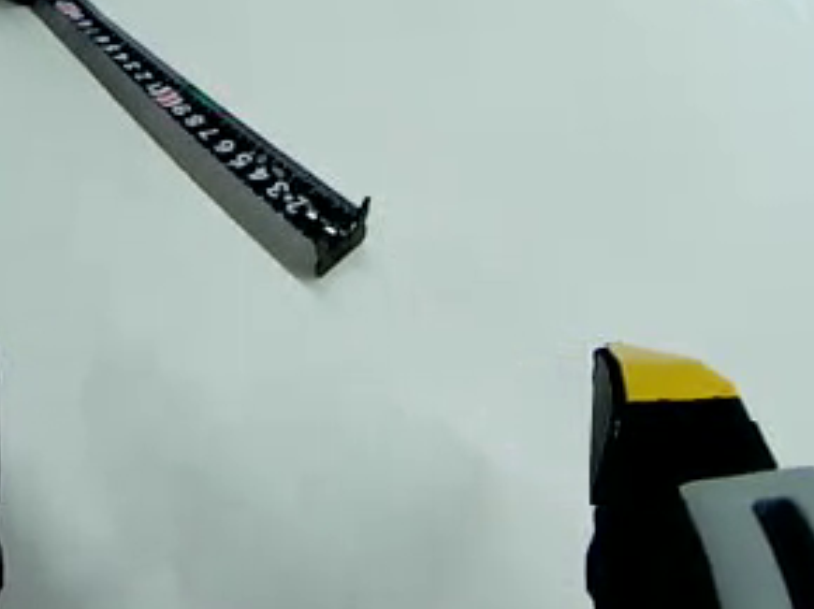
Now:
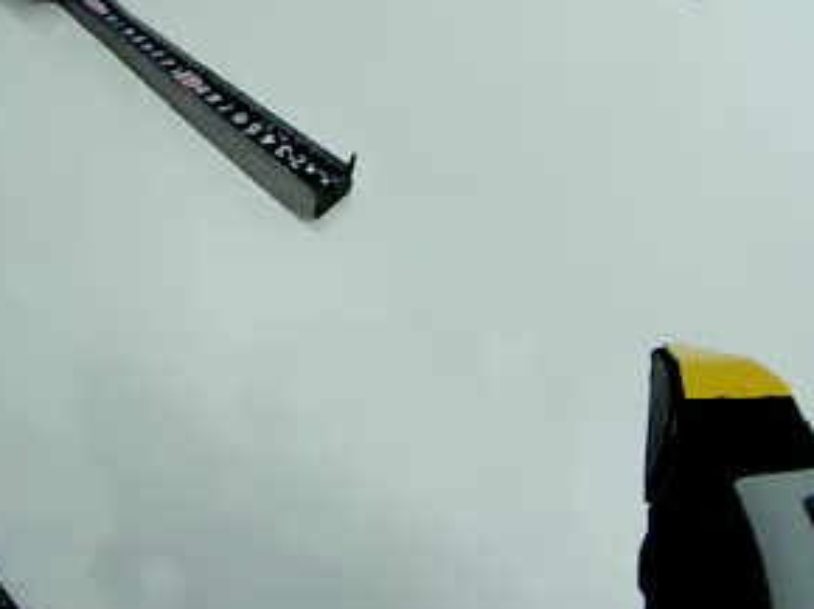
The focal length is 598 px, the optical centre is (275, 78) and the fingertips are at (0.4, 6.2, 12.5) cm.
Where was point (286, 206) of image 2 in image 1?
[282, 262]
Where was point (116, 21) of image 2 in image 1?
[90, 26]
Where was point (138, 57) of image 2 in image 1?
[113, 69]
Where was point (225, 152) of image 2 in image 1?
[208, 190]
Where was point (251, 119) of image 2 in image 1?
[239, 147]
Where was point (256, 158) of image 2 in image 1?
[245, 199]
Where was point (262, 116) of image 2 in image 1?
[252, 143]
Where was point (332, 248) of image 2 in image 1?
[336, 312]
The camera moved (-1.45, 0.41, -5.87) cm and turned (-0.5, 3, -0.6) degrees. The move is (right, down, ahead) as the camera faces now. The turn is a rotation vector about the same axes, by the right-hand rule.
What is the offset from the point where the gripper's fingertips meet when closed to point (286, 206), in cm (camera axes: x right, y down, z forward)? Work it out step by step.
Match in image 1: (282, 262)
Lens distortion: small
Corrected for the turn = (282, 262) rotated by (0.5, -3, 0.6) degrees = (249, 256)
Disparity in y = 256 - 206 = 50 px
Pixels from centre = 256 - 78 = 178 px
Depth = (focal length · move down - pixels from centre · move ahead) / disparity = (598 · 0.41 - 178 · (-5.87)) / 50 = (245.18 - (-1044.86)) / 50 = 1290.04 / 50 = 25.8 cm
Right of the camera = (x - centre x) · depth / focal length = (286 - 275) · 25.8 / 598 = 0.5 cm
Down from the camera = (y - centre y) · depth / focal length = (206 - 78) · 25.8 / 598 = 5.5 cm
Offset = (right, down, depth) - fingertips = (0.5, 5.5, 25.8) - (0.4, 6.2, 12.5) = (0.1, -0.7, 13.3) cm
Would the fingertips close on that exact spot? no
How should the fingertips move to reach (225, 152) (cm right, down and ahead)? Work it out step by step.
Match in image 1: (208, 190)
Lens distortion: small
Corrected for the turn = (208, 190) rotated by (0.5, -3, 0.6) degrees = (175, 185)
Disparity in x = 175 - 225 = -50 px
Pixels from centre = 175 - 275 = -100 px
Depth = (focal length · move right - pixels from centre · move ahead) / disparity = (598 · (-1.45) - (-100) · (-5.87)) / (-50) = (-867.1 - 587) / (-50) = -1454.1 / (-50) = 29.1 cm
Right of the camera = (x - centre x) · depth / focal length = (225 - 275) · 29.1 / 598 = -2.4 cm
Down from the camera = (y - centre y) · depth / focal length = (152 - 78) · 29.1 / 598 = 3.6 cm
Offset = (right, down, depth) - fingertips = (-2.4, 3.6, 29.1) - (0.4, 6.2, 12.5) = (-2.8, -2.6, 16.6) cm
Would the fingertips close on that exact spot? no
